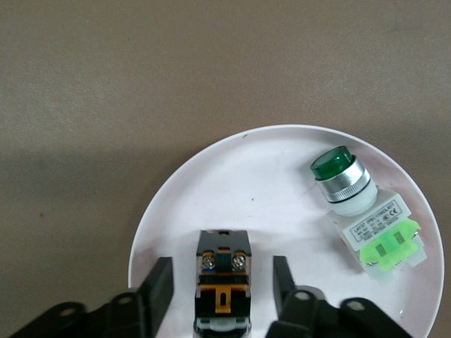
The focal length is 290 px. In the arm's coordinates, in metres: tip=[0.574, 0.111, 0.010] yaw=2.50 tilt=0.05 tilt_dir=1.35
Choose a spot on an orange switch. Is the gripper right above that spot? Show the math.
Orange switch: pixel (223, 288)
Spot straight below the gripper: (223, 271)
Gap right in the image ≈ 0.001 m
Gap up in the image ≈ -0.001 m
Image right, in the arm's axes = (cos(yaw), sin(yaw)) = (cos(2.50), sin(2.50)) = (-0.801, 0.598)
Image up, in the arm's axes = (-sin(yaw), cos(yaw)) = (-0.598, -0.801)
Move = gap right · image right + gap up · image up = 0.001 · (-0.801, 0.598) + (-0.001) · (-0.598, -0.801) = (0.000, 0.001) m
New position = tip + move = (0.574, 0.111) + (0.000, 0.001) = (0.574, 0.112) m
Distance to move = √(0.000² + 0.001²) = 0.001 m
Lined up (within 0.02 m)? 0.001 < 0.02, so yes
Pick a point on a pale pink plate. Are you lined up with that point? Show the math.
Pale pink plate: pixel (246, 178)
Spot straight below the gripper: (223, 271)
Gap right in the image ≈ 0.015 m
Gap up in the image ≈ 0.050 m
Image right, in the arm's axes = (cos(yaw), sin(yaw)) = (cos(2.50), sin(2.50)) = (-0.801, 0.598)
Image up, in the arm's axes = (-sin(yaw), cos(yaw)) = (-0.598, -0.801)
Move = gap right · image right + gap up · image up = 0.015 · (-0.801, 0.598) + 0.050 · (-0.598, -0.801) = (-0.042, -0.031) m
New position = tip + move = (0.574, 0.111) + (-0.042, -0.031) = (0.532, 0.080) m
Distance to move = √((-0.042)² + (-0.031)²) = 0.052 m
Lined up (within 0.02 m)? 0.052 ≥ 0.02, so no
